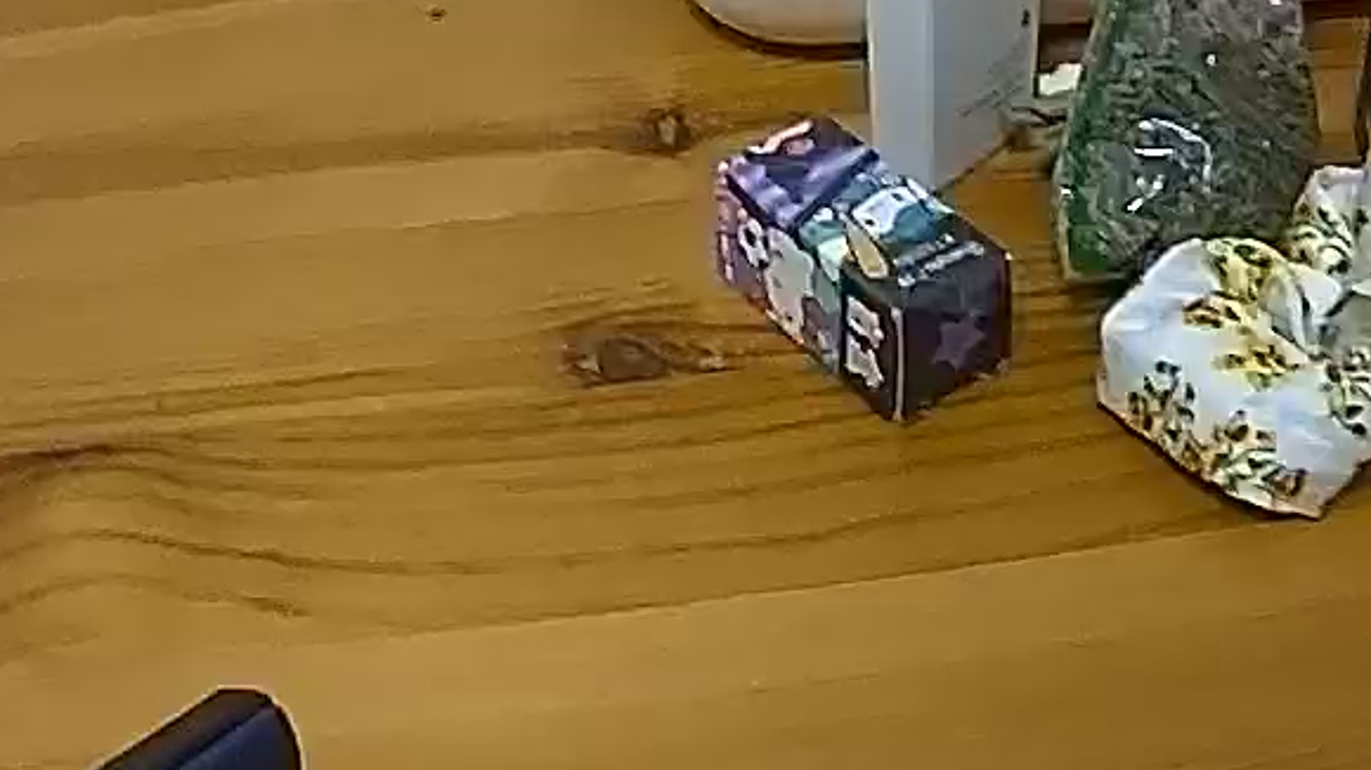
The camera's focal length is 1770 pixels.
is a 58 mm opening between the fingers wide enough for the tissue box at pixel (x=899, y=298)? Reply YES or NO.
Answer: YES
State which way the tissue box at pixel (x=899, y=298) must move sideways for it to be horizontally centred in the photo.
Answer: left
